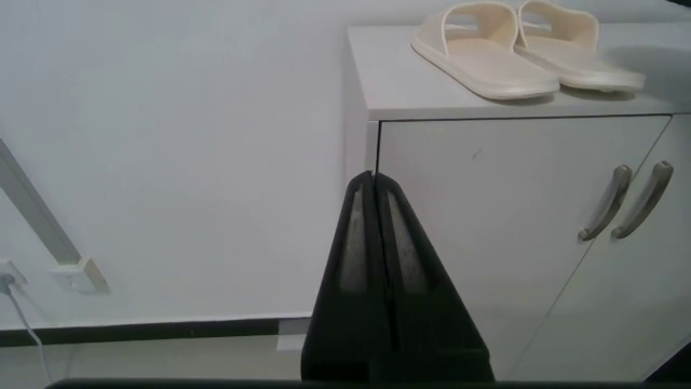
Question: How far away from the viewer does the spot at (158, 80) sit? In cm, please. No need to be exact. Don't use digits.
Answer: forty-three centimetres

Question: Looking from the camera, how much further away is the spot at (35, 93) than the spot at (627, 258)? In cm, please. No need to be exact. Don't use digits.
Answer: eight centimetres

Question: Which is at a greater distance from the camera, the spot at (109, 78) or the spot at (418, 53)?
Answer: the spot at (109, 78)

